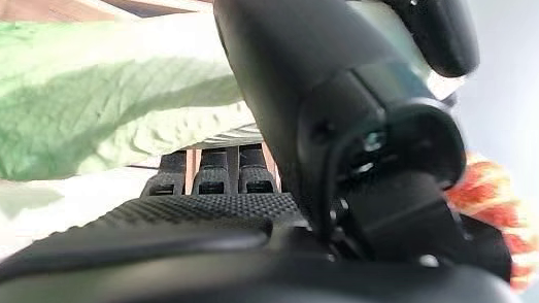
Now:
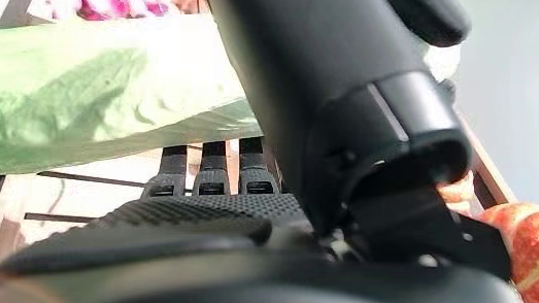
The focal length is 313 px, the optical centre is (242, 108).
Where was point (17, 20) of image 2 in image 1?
out of view
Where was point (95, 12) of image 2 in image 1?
out of view
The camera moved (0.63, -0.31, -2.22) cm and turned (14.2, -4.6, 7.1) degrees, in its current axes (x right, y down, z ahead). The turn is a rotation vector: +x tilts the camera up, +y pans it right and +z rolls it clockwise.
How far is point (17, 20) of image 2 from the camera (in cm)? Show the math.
Same point in image 1: out of view, so can't triangulate
Estimated depth ≈ 108.2 cm
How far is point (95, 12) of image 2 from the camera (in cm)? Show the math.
Same point in image 1: out of view, so can't triangulate
Estimated depth ≈ 75.4 cm
